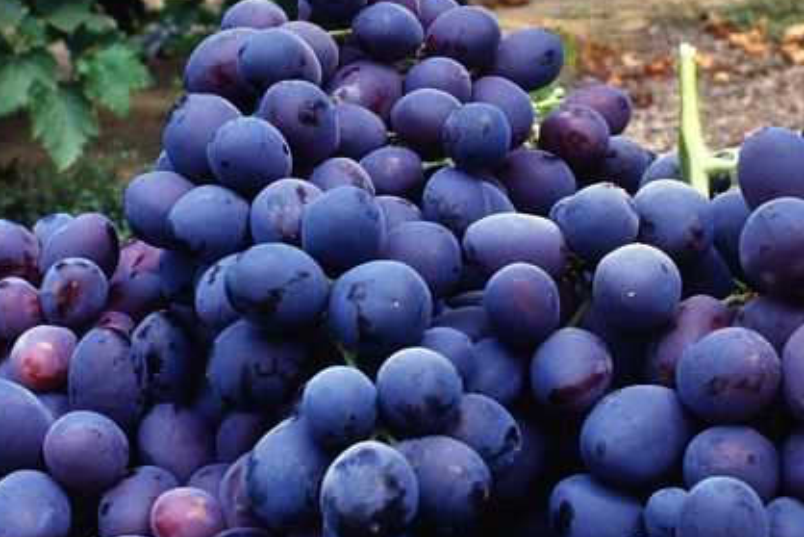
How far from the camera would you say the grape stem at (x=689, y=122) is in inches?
21.5 in
